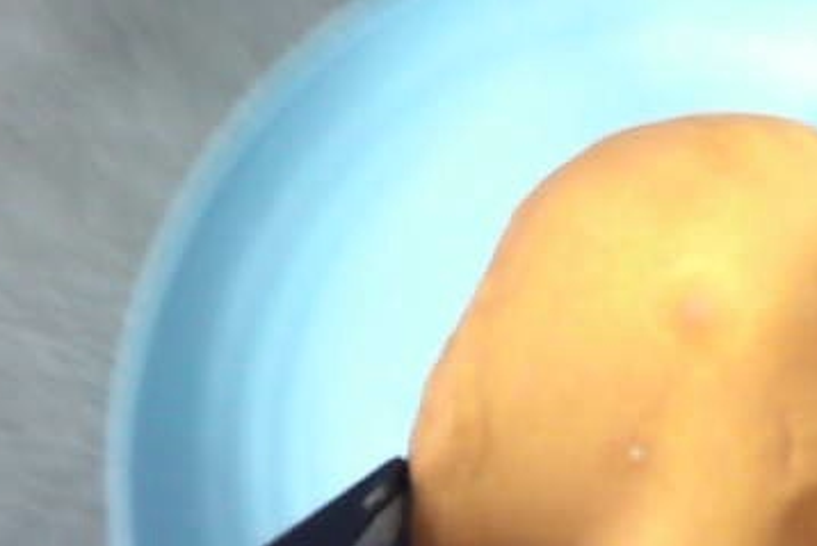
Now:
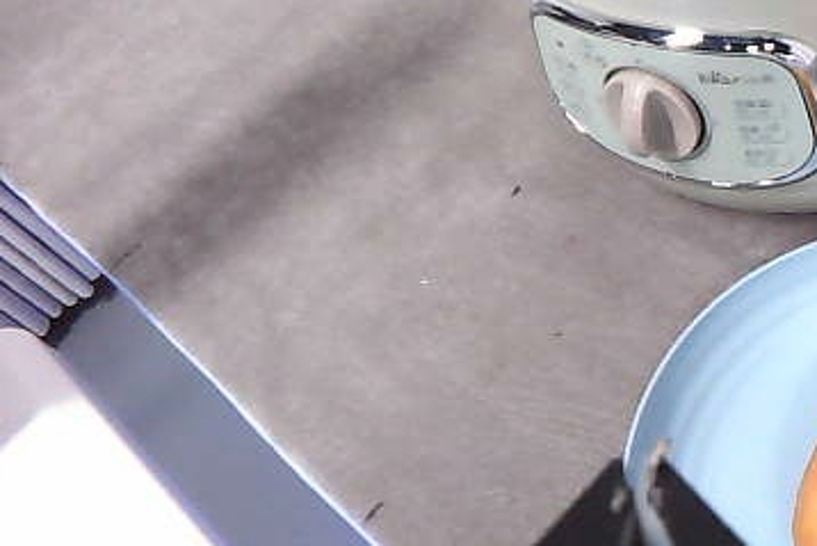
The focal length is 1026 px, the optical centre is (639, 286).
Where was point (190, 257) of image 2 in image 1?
out of view
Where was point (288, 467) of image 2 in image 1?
out of view
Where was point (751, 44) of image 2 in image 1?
out of view
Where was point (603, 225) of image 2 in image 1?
out of view
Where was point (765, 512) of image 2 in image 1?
hidden
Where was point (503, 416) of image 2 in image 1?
out of view
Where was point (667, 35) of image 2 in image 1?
out of view
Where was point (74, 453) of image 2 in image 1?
out of view
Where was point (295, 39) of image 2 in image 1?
out of view
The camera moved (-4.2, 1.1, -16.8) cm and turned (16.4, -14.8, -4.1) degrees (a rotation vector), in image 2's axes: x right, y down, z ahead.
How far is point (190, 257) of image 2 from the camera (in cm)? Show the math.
Same point in image 1: out of view, so can't triangulate
Estimated depth ≈ 51.1 cm
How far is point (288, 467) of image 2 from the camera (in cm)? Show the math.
Same point in image 1: out of view, so can't triangulate
Estimated depth ≈ 44.2 cm
